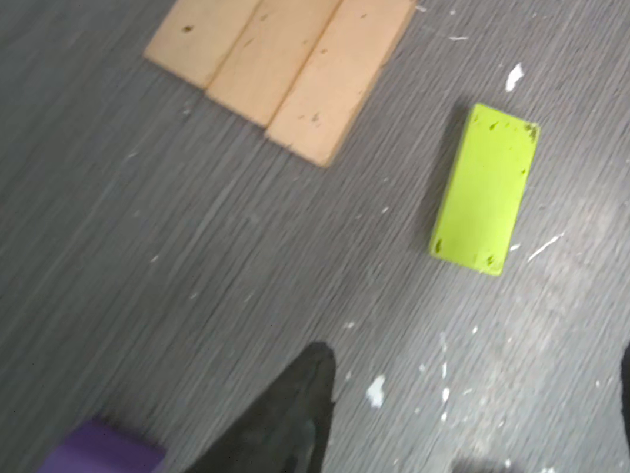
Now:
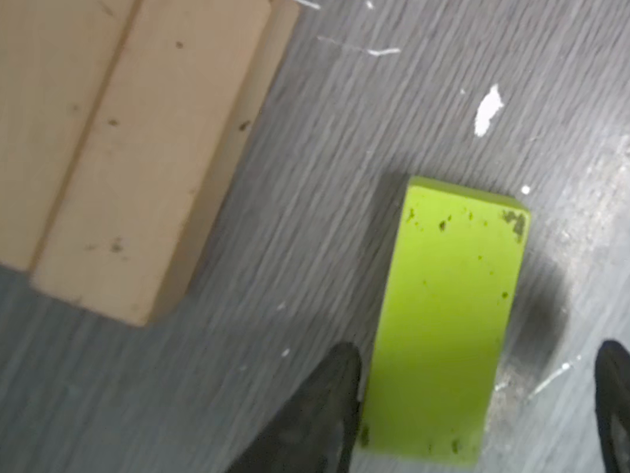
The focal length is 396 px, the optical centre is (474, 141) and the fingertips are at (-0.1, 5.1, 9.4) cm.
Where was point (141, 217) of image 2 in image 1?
[330, 103]
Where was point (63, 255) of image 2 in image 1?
[286, 119]
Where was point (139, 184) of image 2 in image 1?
[332, 85]
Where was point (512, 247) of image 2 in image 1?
[528, 144]
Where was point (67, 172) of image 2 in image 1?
[296, 74]
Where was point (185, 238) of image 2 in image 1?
[349, 120]
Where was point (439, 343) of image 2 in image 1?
[487, 193]
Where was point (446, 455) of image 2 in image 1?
[483, 264]
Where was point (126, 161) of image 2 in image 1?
[326, 72]
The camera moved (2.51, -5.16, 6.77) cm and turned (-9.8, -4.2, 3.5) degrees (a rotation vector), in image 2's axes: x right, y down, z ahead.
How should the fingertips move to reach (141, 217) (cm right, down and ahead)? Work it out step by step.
In image 1: (330, 103)
Lens distortion: small
Corrected for the turn = (330, 103) rotated by (9.8, 4.2, -3.5) degrees = (354, 43)
Parallax in x = 354 − 141 = 213 px
Pixels from centre = 354 − 474 = -120 px
Depth = (focal length × move right − pixels from centre × move ahead) ÷ parallax = (396 × 2.51 − (-120) × 6.77) ÷ 213 = (993.96 − (-812.4)) ÷ 213 = 1806.36 ÷ 213 = 8.5 cm
Right of the camera = (x − centre x) × depth ÷ focal length = (141 − 474) × 8.5 ÷ 396 = -7.1 cm
Down from the camera = (y − centre y) × depth ÷ focal length = (217 − 141) × 8.5 ÷ 396 = 1.6 cm
From the fingertips = (right, down, depth) − fingertips = (-7.1, 1.6, 8.5) − (-0.1, 5.1, 9.4) = (-7.0, -3.5, -0.9) cm
Is that point where the fingertips would close? no
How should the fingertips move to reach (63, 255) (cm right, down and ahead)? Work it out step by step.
In image 1: (286, 119)
Lens distortion: small
Corrected for the turn = (286, 119) rotated by (9.8, 4.2, -3.5) degrees = (314, 62)
Parallax in x = 314 − 63 = 251 px
Pixels from centre = 314 − 474 = -160 px
Depth = (focal length × move right − pixels from centre × move ahead) ÷ parallax = (396 × 2.51 − (-160) × 6.77) ÷ 251 = (993.96 − (-1083.2)) ÷ 251 = 2077.16 ÷ 251 = 8.3 cm
Right of the camera ≈ -8.7 cm
Down from the camera ≈ 2.2 cm
From the fingertips = (right, down, depth) − fingertips = (-8.7, 2.2, 8.3) − (-0.1, 5.1, 9.4) = (-8.6, -2.9, -1.1) cm
Is that point where the fingertips would close? no
